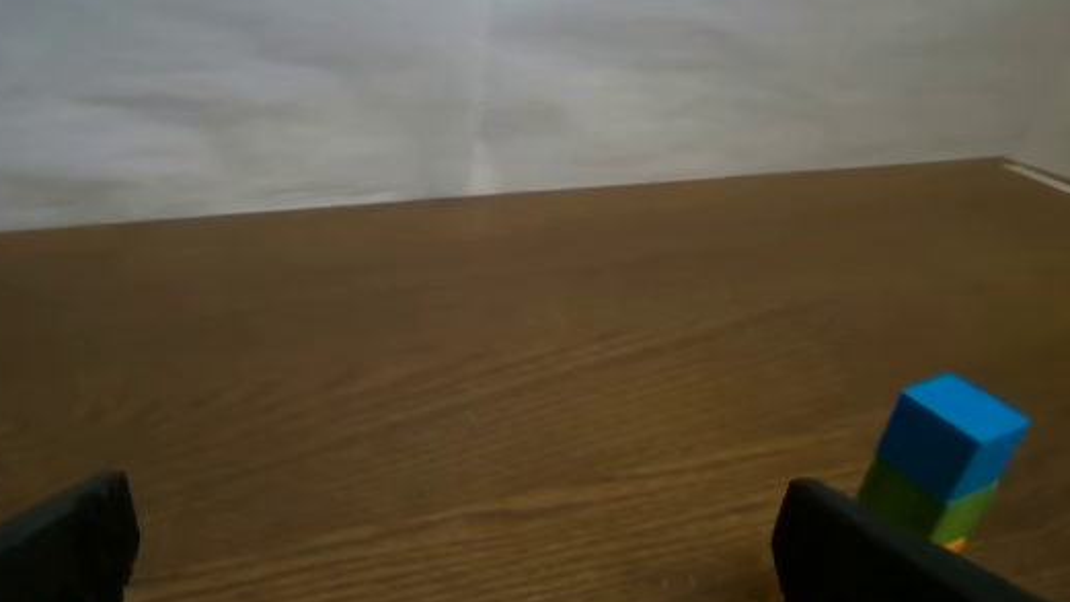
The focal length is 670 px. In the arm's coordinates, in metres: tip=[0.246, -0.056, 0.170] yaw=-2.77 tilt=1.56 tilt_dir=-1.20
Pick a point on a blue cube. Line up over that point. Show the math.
Blue cube: pixel (951, 436)
Where the gripper would land: below the picture
Offset right in the picture ~ 0.163 m
Offset up in the picture ~ 0.110 m
Picture right, in the arm's axes = (cos(yaw), sin(yaw)) = (cos(-2.77), sin(-2.77)) = (-0.932, -0.363)
Picture up, in the arm's axes = (-sin(yaw), cos(yaw)) = (0.363, -0.932)
Move = offset right * picture right + offset up * picture up = 0.163 * (-0.932, -0.363) + 0.110 * (0.363, -0.932) = (-0.112, -0.162) m
New position = tip + move = (0.246, -0.056) + (-0.112, -0.162) = (0.134, -0.218) m
Length of the move = sqrt((-0.112)**2 + (-0.162)**2) = 0.197 m
Lined up to begin with (within 0.02 m)? 0.197 >= 0.02, so no
